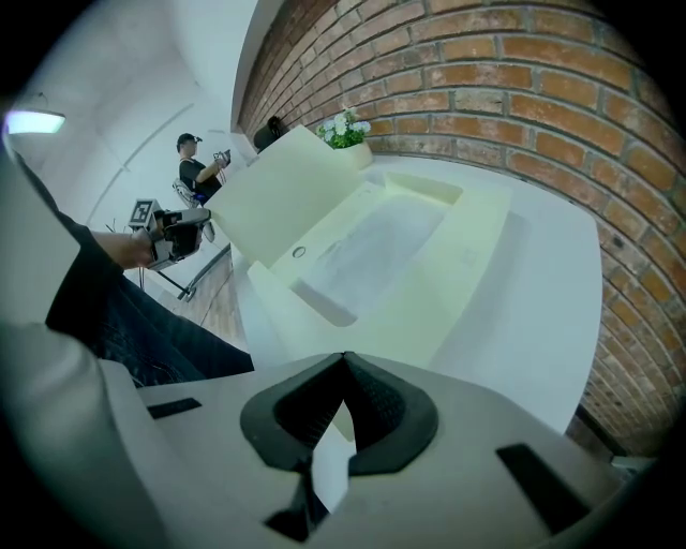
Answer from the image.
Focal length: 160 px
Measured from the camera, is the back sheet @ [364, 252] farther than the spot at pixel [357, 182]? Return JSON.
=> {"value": false}
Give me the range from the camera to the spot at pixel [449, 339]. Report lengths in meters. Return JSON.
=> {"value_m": 0.140}
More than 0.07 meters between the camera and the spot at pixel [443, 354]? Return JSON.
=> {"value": true}
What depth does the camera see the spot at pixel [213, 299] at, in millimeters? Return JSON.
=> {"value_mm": 1769}
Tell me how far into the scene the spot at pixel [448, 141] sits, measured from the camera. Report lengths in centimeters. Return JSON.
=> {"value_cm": 29.9}
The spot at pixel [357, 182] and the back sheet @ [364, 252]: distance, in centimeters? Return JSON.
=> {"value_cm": 22.4}
